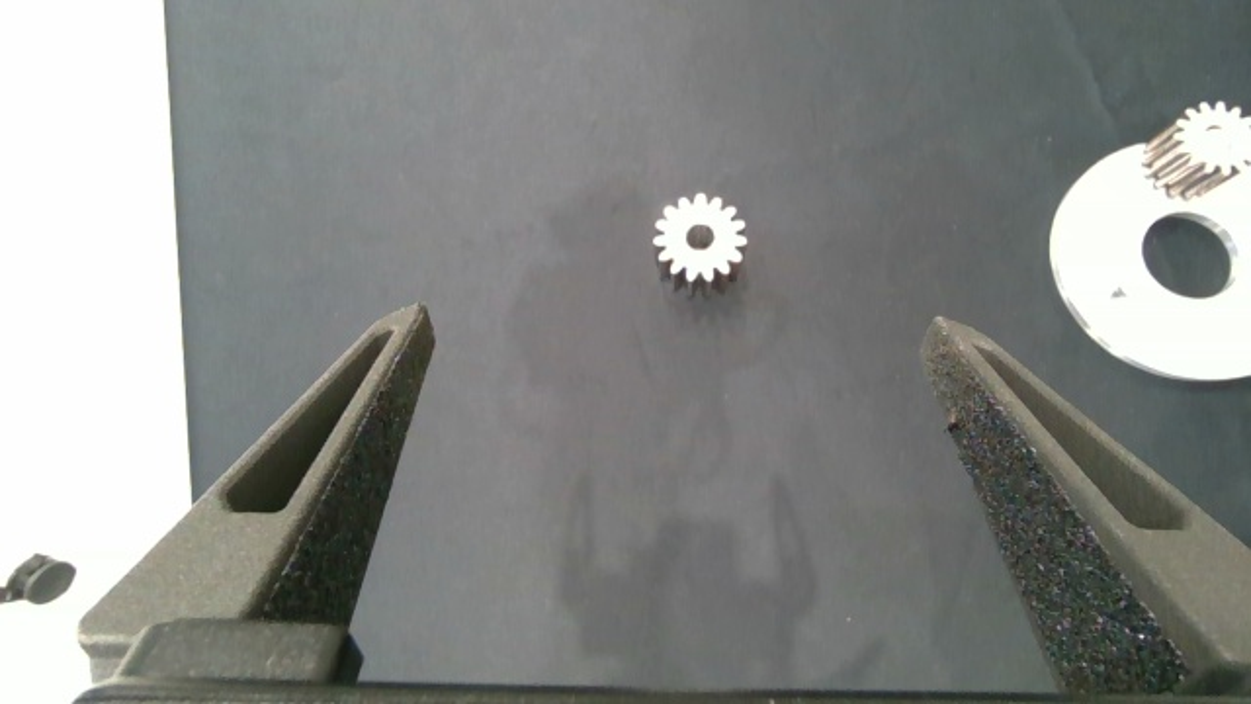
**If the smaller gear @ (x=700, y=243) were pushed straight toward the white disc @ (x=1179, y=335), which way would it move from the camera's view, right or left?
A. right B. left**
A. right

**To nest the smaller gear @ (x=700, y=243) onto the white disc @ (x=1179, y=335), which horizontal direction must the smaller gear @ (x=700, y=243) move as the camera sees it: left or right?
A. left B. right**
B. right

